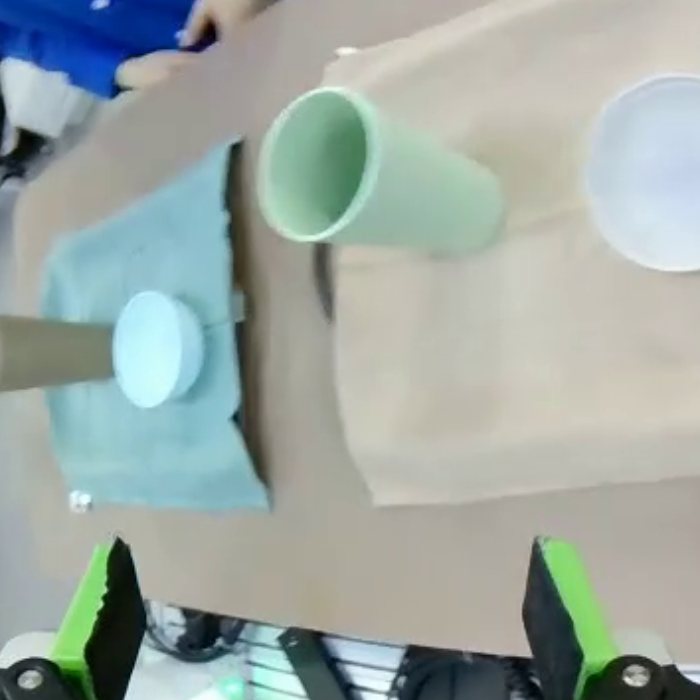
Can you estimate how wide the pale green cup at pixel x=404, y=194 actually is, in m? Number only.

0.073

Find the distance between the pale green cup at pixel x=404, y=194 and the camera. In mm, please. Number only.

393

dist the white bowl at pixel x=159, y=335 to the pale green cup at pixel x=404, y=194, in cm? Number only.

35.6

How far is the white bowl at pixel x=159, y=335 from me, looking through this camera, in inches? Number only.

26.7

